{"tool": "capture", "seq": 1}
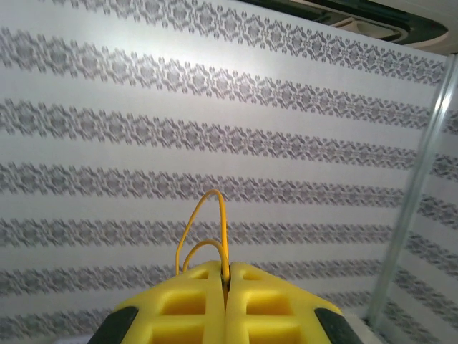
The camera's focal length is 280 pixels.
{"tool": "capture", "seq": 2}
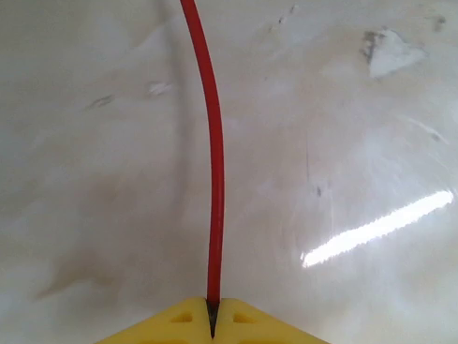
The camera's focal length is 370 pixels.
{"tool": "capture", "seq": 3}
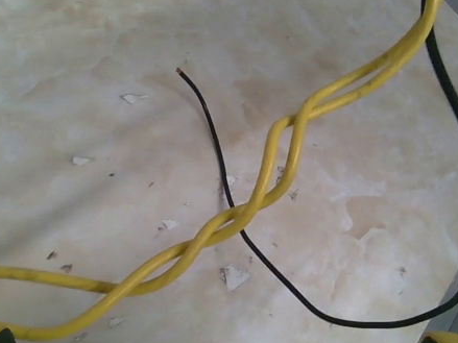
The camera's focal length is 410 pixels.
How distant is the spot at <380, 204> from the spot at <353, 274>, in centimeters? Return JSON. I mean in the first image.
{"answer_cm": 26.8}
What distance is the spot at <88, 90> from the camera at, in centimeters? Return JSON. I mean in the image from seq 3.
{"answer_cm": 22.5}
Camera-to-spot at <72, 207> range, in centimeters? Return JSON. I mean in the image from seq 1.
{"answer_cm": 67.1}
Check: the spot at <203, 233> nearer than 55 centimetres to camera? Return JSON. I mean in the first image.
{"answer": false}
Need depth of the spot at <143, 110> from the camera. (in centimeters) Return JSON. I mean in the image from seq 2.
{"answer_cm": 10.2}
